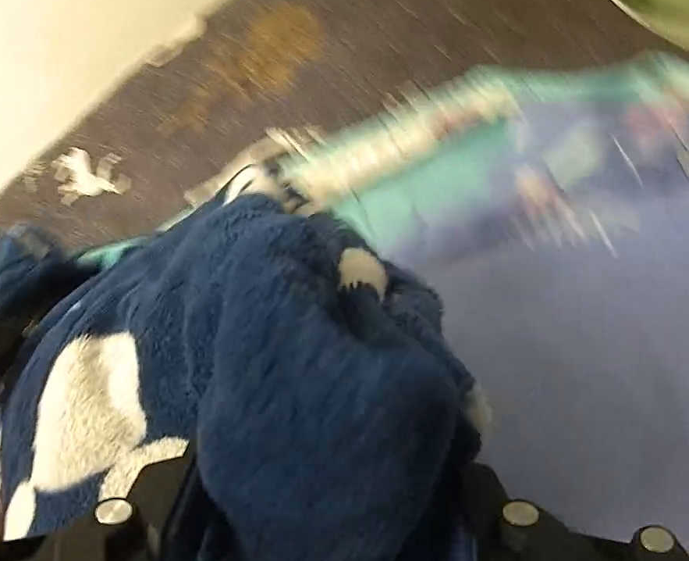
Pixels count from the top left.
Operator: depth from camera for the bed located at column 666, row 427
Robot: From the lens, the bed located at column 666, row 427 is about 20.1 cm away.
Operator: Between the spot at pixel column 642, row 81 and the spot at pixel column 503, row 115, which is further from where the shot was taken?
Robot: Of the spot at pixel column 503, row 115 and the spot at pixel column 642, row 81, the more remote from the camera is the spot at pixel column 503, row 115.
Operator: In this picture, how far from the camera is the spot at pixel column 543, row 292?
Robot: The distance between the lens and the spot at pixel column 543, row 292 is 31.3 cm.
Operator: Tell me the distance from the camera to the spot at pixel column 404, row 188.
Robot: The spot at pixel column 404, row 188 lies at roughly 69.8 cm from the camera.
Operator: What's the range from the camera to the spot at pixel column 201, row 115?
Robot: The spot at pixel column 201, row 115 sits 104.3 cm from the camera.
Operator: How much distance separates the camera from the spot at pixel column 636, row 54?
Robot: The spot at pixel column 636, row 54 has a depth from the camera of 70.1 cm.
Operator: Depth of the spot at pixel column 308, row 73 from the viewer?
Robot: From the lens, the spot at pixel column 308, row 73 is about 96.8 cm away.
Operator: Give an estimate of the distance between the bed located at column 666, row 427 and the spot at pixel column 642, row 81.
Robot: As the crow flies, the bed located at column 666, row 427 to the spot at pixel column 642, row 81 is 53.6 cm.
